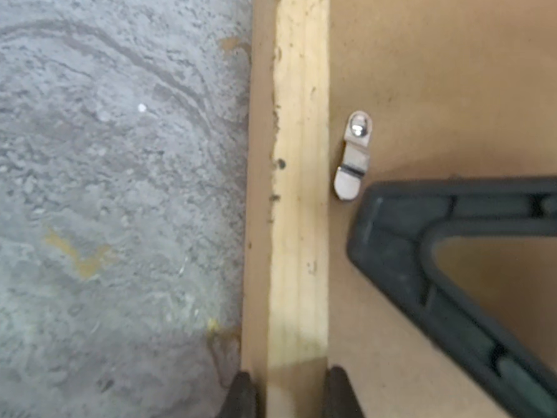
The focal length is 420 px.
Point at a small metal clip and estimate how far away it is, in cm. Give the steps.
Location: (352, 169)
Edge pixels: (344, 200), (365, 111)
Size in the image = √((365 − 344)² + (200 − 111)²) = 91 px
Physical size ≈ 2.5 cm
Depth = focal length × physical size ÷ size in the image = 420 × 2.5 ÷ 91 = 11.5 cm
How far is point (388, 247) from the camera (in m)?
0.078
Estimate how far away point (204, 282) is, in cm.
10.6
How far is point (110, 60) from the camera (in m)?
0.104
